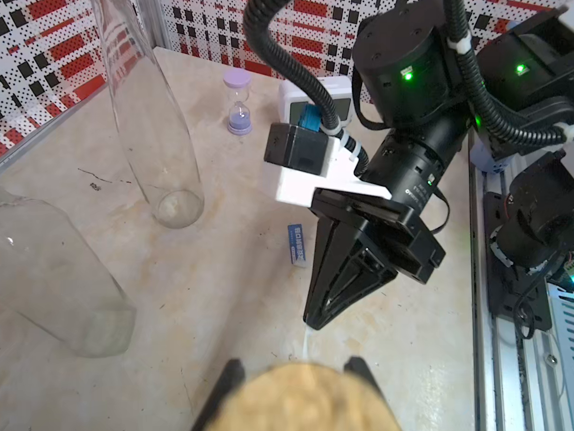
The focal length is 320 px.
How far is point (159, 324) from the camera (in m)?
0.370
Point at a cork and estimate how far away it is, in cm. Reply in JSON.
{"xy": [301, 427], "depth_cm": 6.6}
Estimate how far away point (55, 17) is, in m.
0.558
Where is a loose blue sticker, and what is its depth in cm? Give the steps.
Position in the image: (296, 244)
Edges: (293, 224), (300, 267)
Size in the image = sqrt((300 - 293)**2 + (267 - 224)**2) = 44 px
Real size ~ 5.8 cm
Depth = focal length * real size / size in the image = 320 * 5.8 / 44 = 42.2 cm
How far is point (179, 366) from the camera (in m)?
0.345
